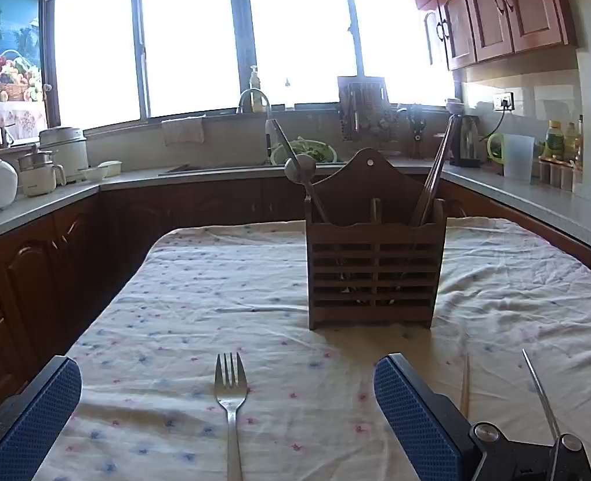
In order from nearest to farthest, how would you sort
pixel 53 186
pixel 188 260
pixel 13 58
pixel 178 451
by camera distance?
pixel 178 451 < pixel 188 260 < pixel 53 186 < pixel 13 58

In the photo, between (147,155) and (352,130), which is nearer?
(352,130)

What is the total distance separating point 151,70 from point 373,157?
6.771ft

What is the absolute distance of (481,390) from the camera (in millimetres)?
271

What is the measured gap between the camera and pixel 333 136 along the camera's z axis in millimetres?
1874

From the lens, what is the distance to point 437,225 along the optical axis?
0.347 meters

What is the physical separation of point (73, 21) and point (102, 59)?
1.349ft

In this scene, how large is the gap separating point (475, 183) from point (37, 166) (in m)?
1.689

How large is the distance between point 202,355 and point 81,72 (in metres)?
2.368

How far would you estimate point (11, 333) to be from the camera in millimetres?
792

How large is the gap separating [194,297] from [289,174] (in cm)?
20.8

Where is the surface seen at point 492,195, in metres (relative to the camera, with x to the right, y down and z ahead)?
(0.595, -0.134, 0.948)

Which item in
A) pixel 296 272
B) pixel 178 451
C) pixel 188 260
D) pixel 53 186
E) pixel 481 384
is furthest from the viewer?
pixel 53 186

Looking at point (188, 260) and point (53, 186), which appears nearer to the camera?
point (188, 260)

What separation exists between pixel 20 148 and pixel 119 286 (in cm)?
88.7

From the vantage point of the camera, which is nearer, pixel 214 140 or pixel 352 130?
pixel 352 130

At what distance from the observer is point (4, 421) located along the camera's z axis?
0.181ft

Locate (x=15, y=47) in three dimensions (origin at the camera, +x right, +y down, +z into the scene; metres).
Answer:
(-1.602, -1.220, 1.429)

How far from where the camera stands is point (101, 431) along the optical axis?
22.3 centimetres

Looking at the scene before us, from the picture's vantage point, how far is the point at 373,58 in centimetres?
196.0

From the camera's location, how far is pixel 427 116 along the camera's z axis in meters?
1.790

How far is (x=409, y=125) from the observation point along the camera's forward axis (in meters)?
1.726

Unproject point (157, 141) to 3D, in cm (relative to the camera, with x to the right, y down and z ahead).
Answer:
(-76.1, -56.9, 186.4)
